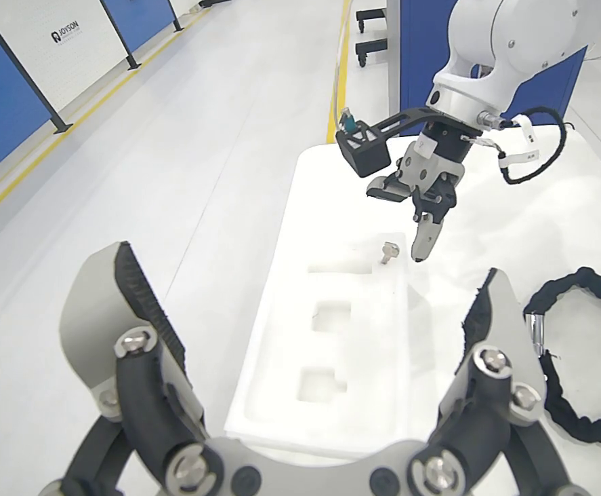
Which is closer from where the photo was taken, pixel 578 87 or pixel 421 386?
pixel 421 386

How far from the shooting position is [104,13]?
11.294ft

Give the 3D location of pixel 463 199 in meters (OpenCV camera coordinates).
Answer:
(0.293, -0.087, 0.567)

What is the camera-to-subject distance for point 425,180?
35.0cm

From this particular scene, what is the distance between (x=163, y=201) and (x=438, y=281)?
173.8cm

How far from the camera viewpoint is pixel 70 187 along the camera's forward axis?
2231 mm

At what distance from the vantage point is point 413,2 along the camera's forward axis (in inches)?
37.57

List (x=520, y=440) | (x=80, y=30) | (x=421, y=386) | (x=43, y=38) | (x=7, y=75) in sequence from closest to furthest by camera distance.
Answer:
(x=520, y=440)
(x=421, y=386)
(x=7, y=75)
(x=43, y=38)
(x=80, y=30)

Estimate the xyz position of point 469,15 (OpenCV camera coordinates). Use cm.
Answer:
(16.1, -22.1, 29.3)

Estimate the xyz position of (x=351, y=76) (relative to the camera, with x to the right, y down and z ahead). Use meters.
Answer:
(0.388, -1.311, 2.458)

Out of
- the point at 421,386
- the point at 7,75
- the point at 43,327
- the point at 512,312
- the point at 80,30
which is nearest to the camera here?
the point at 512,312

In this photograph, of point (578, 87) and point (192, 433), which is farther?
point (578, 87)

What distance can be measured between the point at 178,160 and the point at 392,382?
2.119 meters

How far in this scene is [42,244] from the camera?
6.045ft

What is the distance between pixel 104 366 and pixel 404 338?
360 millimetres

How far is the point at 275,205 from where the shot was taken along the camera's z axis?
1.631 m

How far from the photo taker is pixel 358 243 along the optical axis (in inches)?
21.77

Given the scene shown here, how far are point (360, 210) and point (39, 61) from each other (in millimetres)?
3574

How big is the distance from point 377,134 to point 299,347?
0.882 ft

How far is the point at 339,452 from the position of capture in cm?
31.6

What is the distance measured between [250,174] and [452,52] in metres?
1.594

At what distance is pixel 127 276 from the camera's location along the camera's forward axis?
0.318 feet

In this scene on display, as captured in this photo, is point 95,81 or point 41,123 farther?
point 95,81
